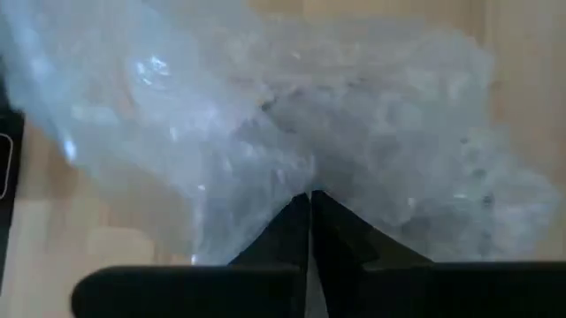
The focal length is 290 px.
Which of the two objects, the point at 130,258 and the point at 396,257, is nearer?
the point at 396,257

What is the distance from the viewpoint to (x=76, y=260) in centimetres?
16.9

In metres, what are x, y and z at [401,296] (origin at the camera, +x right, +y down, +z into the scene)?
(0.017, 0.020, 0.042)

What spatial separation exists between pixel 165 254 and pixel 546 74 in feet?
0.814

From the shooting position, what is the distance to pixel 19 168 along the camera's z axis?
0.173 m

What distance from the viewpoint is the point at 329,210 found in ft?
0.282

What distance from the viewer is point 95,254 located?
6.60 inches

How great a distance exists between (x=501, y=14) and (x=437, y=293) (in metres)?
0.218

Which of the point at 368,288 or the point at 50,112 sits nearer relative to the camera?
the point at 368,288

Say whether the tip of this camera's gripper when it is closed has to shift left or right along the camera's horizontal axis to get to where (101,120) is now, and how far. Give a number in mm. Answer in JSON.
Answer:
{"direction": "left", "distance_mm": 116}

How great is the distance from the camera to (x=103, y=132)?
0.550ft

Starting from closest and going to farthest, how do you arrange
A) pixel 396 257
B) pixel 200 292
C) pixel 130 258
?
pixel 200 292, pixel 396 257, pixel 130 258

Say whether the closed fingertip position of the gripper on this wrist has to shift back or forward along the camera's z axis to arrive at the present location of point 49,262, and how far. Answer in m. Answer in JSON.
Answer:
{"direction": "forward", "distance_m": 0.061}

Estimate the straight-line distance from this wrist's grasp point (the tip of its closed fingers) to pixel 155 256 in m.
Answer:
0.108

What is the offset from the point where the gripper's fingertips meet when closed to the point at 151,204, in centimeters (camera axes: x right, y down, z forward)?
(-8.6, 0.8, 5.8)

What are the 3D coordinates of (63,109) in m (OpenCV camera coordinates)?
(-0.130, -0.030, 0.169)

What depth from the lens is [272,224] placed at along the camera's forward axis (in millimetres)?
76

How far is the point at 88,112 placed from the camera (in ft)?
0.549

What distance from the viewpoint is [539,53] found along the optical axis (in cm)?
17.1

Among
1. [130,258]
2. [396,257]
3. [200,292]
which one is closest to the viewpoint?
[200,292]

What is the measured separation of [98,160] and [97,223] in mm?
37

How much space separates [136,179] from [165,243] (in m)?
0.041

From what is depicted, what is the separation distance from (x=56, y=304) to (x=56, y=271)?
0.070 feet

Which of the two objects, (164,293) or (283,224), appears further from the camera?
(283,224)

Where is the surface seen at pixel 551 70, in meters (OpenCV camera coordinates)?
(0.161, -0.053, 0.170)

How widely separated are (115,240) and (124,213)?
0.017m

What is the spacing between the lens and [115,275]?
3.4 cm
